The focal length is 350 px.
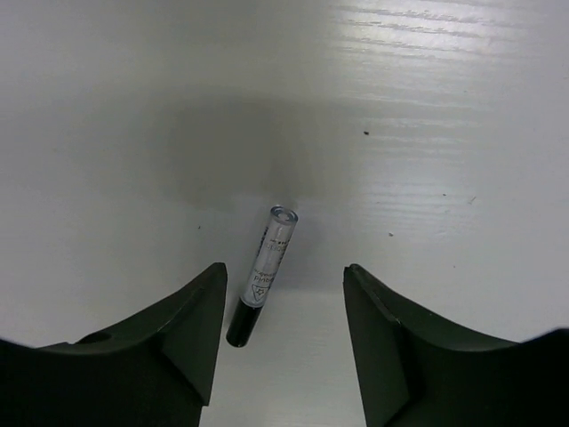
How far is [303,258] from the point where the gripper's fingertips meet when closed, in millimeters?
38

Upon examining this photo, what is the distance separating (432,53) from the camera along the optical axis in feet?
0.45

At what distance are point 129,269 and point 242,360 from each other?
0.09 meters

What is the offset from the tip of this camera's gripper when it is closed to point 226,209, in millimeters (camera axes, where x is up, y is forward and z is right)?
(26, 24, -29)

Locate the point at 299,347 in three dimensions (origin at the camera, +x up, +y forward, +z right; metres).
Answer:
(-0.081, 0.219, 0.005)

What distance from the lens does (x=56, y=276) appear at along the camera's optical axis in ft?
0.65

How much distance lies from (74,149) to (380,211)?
0.15m

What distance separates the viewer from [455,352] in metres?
0.05

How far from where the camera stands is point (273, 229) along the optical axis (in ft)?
0.55

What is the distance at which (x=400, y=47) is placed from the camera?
136mm

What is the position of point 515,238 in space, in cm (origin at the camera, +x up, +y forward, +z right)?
(-1.1, 17.6, 11.4)

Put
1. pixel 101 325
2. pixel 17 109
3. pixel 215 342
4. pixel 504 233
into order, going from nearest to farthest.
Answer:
pixel 215 342, pixel 17 109, pixel 504 233, pixel 101 325

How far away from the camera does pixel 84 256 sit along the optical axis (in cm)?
19.0

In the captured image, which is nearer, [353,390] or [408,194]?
[408,194]

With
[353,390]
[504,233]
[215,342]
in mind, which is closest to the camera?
[215,342]

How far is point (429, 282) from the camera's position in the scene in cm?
19.1

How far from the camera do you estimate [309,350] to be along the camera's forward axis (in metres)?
0.22

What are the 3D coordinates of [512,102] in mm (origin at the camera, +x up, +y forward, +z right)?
(48, 144, 92)

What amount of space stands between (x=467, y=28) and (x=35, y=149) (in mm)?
193

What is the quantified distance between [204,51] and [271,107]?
0.113 ft

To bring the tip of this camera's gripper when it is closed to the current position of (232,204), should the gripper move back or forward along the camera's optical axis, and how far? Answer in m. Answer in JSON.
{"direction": "forward", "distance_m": 0.023}

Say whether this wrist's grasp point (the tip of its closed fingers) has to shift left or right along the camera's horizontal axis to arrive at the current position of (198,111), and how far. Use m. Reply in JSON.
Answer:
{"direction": "left", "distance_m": 0.037}

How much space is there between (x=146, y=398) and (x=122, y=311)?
166 mm

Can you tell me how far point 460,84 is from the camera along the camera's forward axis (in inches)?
5.57

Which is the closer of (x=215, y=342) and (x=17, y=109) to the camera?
(x=215, y=342)

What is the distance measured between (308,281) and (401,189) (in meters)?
0.07

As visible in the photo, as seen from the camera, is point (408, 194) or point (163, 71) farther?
point (408, 194)
